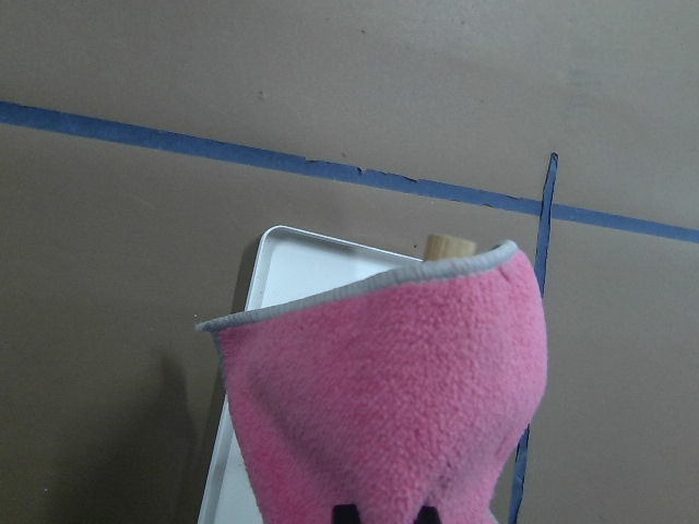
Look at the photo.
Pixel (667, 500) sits 393 millimetres from the camera.
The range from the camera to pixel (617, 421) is 370 millimetres.
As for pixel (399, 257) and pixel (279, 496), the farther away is pixel (399, 257).
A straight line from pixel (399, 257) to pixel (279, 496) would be 158 millimetres long.
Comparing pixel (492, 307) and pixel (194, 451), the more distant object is pixel (194, 451).
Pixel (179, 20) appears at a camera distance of 255 millimetres.
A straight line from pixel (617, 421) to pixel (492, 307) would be 274 millimetres long.
